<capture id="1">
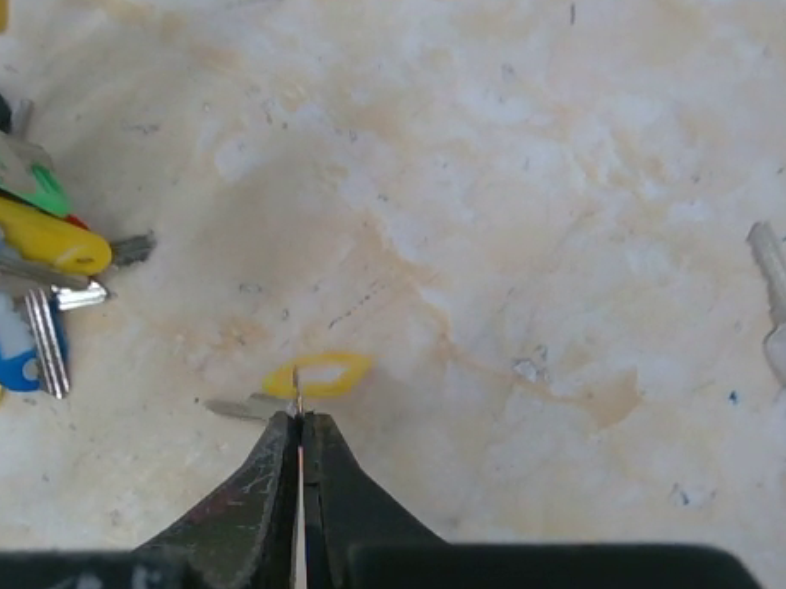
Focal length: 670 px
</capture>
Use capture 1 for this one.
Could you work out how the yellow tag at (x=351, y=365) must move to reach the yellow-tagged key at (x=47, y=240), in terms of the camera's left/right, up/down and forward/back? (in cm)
left 7.9, up 3.3, back 2.8
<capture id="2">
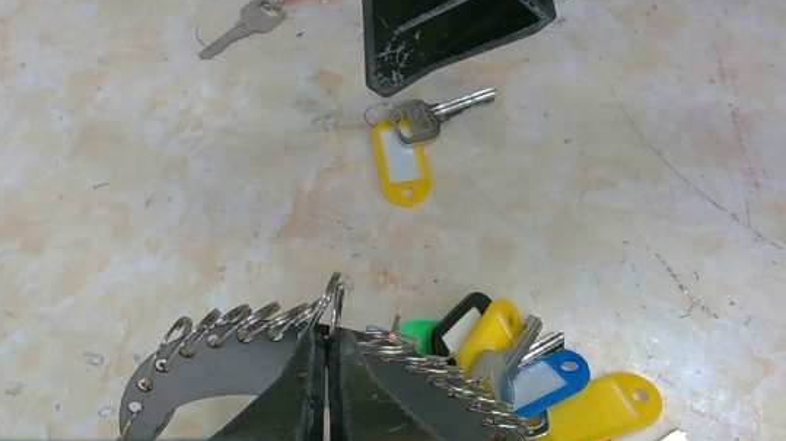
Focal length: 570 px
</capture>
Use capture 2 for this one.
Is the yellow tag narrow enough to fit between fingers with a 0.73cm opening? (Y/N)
N
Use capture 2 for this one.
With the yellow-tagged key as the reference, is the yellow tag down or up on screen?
down
